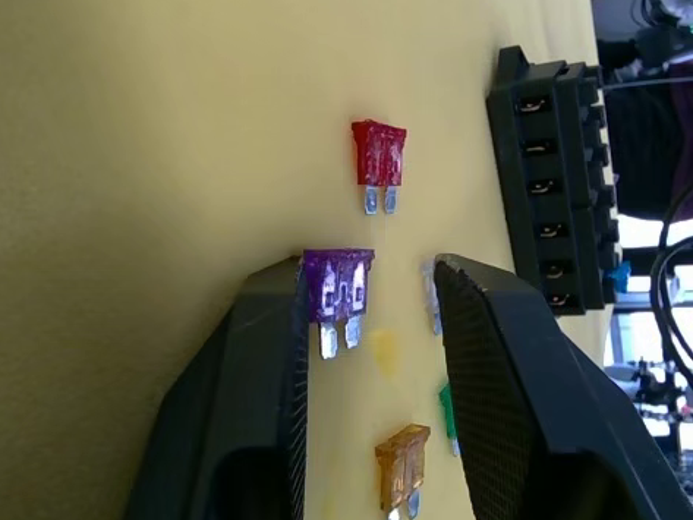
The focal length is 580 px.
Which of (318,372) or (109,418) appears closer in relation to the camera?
(109,418)

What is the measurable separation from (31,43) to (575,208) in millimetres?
191

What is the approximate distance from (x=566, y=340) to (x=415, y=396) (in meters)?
0.067

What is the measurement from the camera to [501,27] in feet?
0.758

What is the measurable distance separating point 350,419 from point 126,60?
0.072 metres

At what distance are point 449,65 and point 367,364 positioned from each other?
0.321 ft

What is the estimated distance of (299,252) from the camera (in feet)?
0.320

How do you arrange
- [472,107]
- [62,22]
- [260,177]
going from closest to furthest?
[62,22] → [260,177] → [472,107]

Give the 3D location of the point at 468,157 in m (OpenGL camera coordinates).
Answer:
(0.038, 0.032, -0.180)

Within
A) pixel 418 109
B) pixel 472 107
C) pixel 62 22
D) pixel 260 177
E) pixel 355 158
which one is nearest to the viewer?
pixel 62 22

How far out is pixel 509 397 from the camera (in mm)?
66

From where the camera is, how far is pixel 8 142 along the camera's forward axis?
5.6cm

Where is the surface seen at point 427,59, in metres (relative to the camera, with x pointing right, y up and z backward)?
(0.021, 0.053, -0.152)

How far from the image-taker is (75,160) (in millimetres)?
62

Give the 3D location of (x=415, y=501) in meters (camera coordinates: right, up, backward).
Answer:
(0.015, -0.051, -0.126)

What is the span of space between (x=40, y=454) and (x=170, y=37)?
0.053 m

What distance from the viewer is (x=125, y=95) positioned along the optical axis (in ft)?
0.222

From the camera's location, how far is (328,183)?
0.107 metres

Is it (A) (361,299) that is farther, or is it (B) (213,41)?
(A) (361,299)

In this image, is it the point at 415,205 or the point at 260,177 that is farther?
the point at 415,205

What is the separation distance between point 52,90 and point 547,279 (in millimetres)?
197

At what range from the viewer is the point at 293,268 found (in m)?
0.089

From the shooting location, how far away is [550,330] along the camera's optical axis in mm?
71
